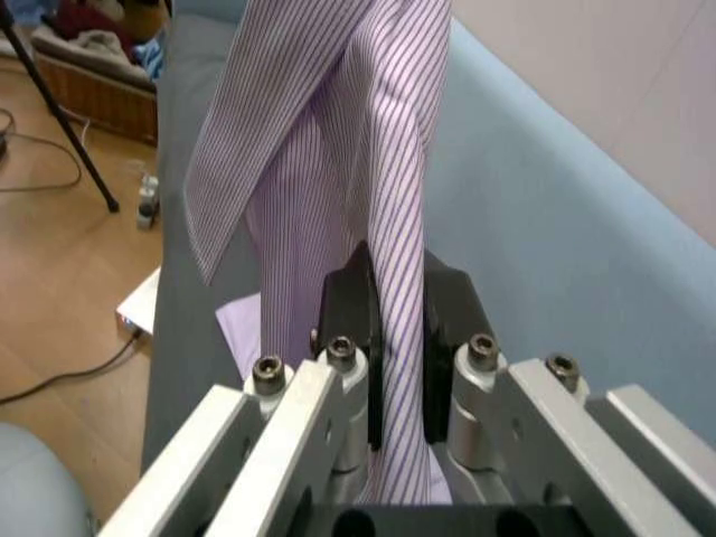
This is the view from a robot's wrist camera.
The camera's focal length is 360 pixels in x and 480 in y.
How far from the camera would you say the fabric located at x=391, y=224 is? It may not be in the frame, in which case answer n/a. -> 118 mm
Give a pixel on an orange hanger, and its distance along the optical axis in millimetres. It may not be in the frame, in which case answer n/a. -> n/a
